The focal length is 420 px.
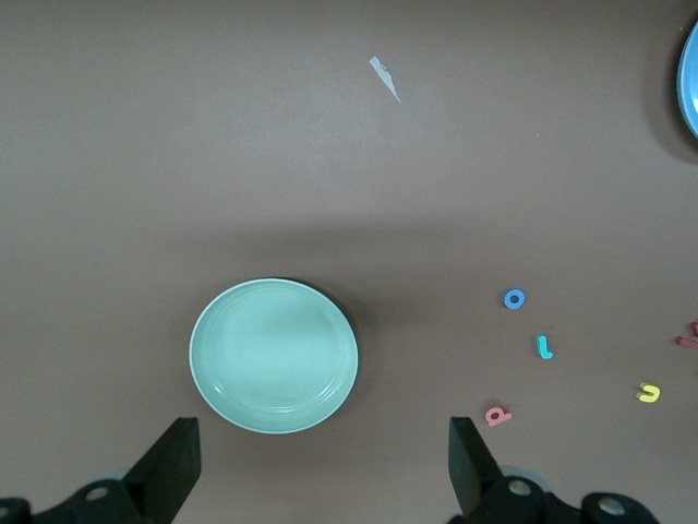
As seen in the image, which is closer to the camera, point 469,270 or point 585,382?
point 469,270

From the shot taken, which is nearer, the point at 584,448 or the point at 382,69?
the point at 382,69

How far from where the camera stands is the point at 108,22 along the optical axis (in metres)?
0.440

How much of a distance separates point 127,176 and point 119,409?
0.960 ft

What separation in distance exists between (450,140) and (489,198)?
0.081 metres

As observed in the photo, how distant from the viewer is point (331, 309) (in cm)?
49.6

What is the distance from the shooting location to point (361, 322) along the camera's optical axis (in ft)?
1.703

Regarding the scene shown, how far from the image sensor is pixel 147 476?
114mm

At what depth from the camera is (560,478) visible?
1.885 feet

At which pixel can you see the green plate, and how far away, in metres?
(274, 354), 0.515 metres

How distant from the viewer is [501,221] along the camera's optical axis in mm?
499

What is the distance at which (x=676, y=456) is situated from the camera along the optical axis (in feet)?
1.885

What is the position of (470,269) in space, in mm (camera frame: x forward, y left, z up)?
(510, -142, -3)

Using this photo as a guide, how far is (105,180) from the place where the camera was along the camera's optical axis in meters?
0.474

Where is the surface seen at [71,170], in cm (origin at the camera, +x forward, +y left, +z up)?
(47.0, 31.5, 10.8)

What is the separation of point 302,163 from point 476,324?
0.286 metres

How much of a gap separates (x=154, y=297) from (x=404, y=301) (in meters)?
0.300
